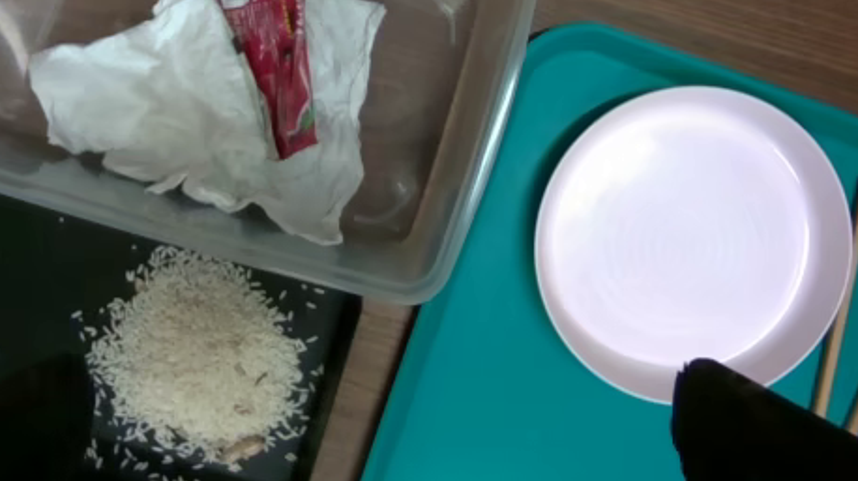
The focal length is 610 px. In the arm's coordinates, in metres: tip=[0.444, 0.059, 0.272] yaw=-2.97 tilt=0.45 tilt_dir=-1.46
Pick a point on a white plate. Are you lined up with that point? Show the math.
White plate: at (694, 233)
Where the gripper would land: (370, 218)
Error right in the picture ≈ 0.199 m
Error up in the picture ≈ -0.006 m
Picture right, in the arm's axes = (cos(yaw), sin(yaw)) = (cos(-2.97), sin(-2.97)) = (-0.985, -0.171)
Picture up, in the arm's axes = (-sin(yaw), cos(yaw)) = (0.171, -0.985)
Move = error right × picture right + error up × picture up = 0.199 × (-0.985, -0.171) + (-0.006) × (0.171, -0.985) = (-0.197, -0.028) m
Goal = tip + move = (0.444, 0.059) + (-0.197, -0.028) = (0.247, 0.031) m
Distance to move = √((-0.197)² + (-0.028)²) = 0.199 m
Lined up (within 0.02 m)? 0.199 ≥ 0.02, so no
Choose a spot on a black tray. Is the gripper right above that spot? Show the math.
Black tray: at (53, 268)
Where the gripper would land: (370, 218)
Error right in the picture ≈ -0.191 m
Error up in the picture ≈ -0.033 m
Picture right, in the arm's axes = (cos(yaw), sin(yaw)) = (cos(-2.97), sin(-2.97)) = (-0.985, -0.171)
Picture up, in the arm's axes = (-sin(yaw), cos(yaw)) = (0.171, -0.985)
Move = error right × picture right + error up × picture up = -0.191 × (-0.985, -0.171) + (-0.033) × (0.171, -0.985) = (0.182, 0.065) m
Goal = tip + move = (0.444, 0.059) + (0.182, 0.065) = (0.626, 0.124) m
Distance to move = √(0.182² + 0.065²) = 0.193 m
Lined up (within 0.02 m)? 0.193 ≥ 0.02, so no
